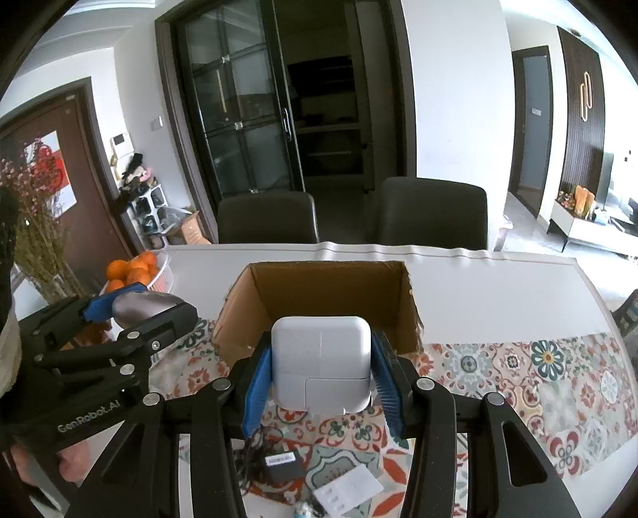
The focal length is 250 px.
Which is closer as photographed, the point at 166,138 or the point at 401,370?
the point at 401,370

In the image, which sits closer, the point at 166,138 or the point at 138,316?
the point at 138,316

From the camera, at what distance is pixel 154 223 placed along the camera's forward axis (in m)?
1.627

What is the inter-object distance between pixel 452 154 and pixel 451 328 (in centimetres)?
114.8

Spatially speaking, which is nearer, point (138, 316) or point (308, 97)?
point (138, 316)

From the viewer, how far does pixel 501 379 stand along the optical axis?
0.299 meters

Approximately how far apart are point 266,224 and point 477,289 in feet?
2.025

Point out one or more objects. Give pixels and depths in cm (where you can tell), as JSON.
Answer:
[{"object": "patterned mat", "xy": [538, 383]}, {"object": "white square power adapter", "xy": [321, 363], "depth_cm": 9.7}, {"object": "white card", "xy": [347, 490]}]

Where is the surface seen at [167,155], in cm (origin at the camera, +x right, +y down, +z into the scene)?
(-118.5, -90.7, 144.0)

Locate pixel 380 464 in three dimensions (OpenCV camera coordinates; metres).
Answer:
(0.077, 0.253, 0.248)

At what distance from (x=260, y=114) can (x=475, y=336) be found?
159.4cm

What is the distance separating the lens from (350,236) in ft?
6.629

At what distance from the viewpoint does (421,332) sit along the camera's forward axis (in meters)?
0.235

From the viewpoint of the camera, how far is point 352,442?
0.280m

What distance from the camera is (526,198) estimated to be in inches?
95.17

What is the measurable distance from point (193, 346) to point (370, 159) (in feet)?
4.935

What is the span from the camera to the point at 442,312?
43.4 cm

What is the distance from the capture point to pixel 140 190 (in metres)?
1.439
